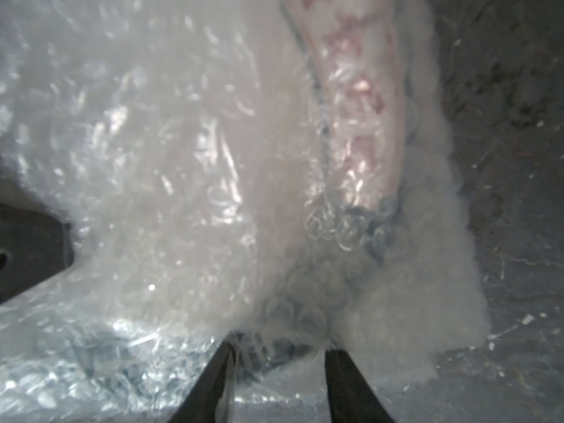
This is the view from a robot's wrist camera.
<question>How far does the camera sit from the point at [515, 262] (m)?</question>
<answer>Approximately 0.103 metres</answer>
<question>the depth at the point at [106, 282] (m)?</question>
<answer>Approximately 0.086 metres</answer>
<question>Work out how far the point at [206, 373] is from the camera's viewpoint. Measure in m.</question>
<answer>Approximately 0.074 metres</answer>
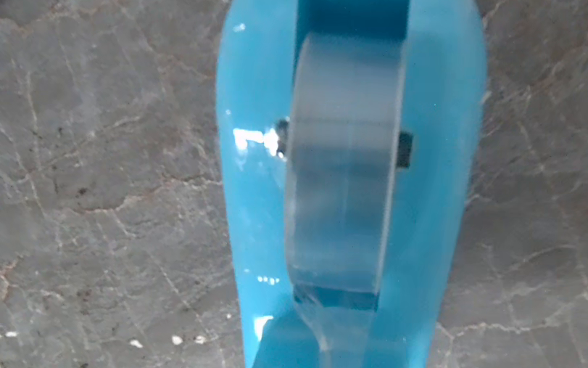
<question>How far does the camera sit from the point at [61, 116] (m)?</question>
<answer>Approximately 0.158 metres</answer>
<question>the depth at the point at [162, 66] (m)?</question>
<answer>Approximately 0.152 metres</answer>
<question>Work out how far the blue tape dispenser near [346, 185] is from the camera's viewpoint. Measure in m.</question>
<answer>Approximately 0.091 metres</answer>
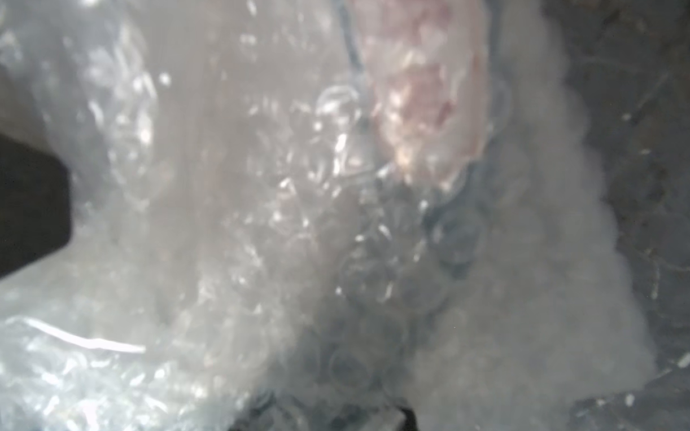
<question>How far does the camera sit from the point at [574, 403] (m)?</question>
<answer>Approximately 0.125 metres</answer>
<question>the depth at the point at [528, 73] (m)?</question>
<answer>Approximately 0.085 metres</answer>
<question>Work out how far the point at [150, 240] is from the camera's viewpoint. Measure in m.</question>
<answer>Approximately 0.076 metres</answer>
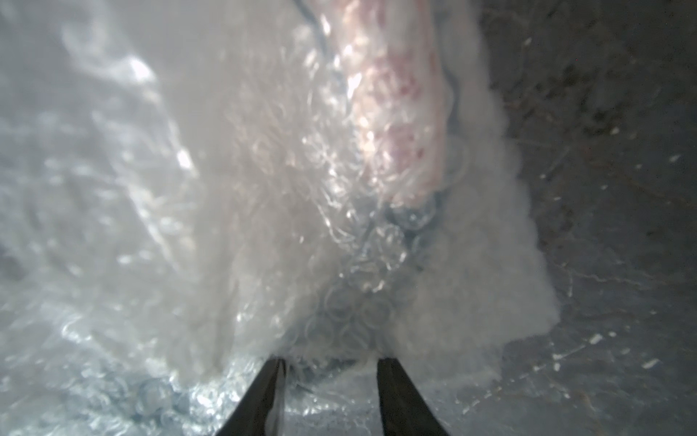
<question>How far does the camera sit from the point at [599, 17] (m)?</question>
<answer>Approximately 0.073 metres</answer>
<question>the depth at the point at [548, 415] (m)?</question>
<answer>Approximately 0.127 metres</answer>
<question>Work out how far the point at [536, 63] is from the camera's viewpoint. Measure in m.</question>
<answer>Approximately 0.076 metres</answer>
